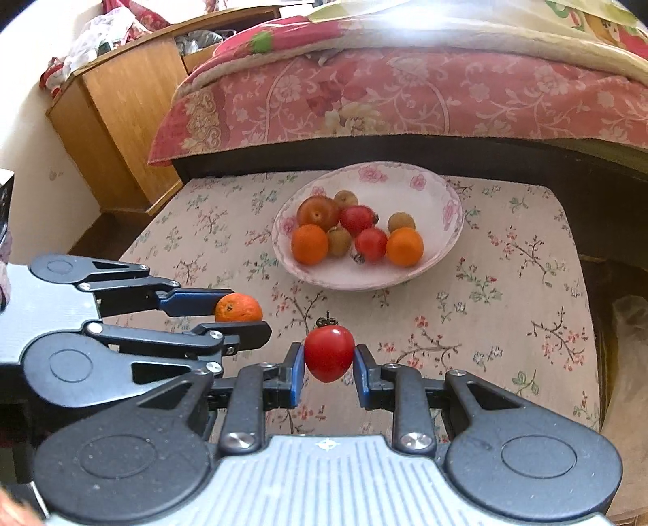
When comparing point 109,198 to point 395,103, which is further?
point 109,198

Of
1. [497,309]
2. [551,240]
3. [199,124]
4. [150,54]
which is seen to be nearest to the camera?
[497,309]

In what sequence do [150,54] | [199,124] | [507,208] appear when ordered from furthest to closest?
[150,54] → [199,124] → [507,208]

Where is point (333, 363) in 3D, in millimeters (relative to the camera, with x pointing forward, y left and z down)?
(133, -3, 37)

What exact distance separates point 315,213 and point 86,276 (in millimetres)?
202

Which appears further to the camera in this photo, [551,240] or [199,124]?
[199,124]

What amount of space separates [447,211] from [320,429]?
21.5cm

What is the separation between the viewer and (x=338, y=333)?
0.14m

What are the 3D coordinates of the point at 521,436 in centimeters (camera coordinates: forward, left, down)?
(5.0, -4.3, 3.5)

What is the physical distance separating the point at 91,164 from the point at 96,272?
1.00 meters

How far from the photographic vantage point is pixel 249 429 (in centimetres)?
6.0

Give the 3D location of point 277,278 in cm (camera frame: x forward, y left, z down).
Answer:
(29.3, 4.9, -0.2)

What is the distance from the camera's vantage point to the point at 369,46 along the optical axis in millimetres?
272

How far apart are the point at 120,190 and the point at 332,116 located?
2.719 feet

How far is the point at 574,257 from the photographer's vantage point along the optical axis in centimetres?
21.4

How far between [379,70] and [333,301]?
0.873 feet

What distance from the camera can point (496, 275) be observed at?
229 mm

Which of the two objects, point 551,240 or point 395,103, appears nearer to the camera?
point 551,240

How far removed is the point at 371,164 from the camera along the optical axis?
325 mm

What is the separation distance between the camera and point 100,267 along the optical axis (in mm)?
150

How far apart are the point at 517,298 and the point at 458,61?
25.0 centimetres

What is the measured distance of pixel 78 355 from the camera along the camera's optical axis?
85 millimetres

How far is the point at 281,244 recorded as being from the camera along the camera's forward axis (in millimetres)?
280
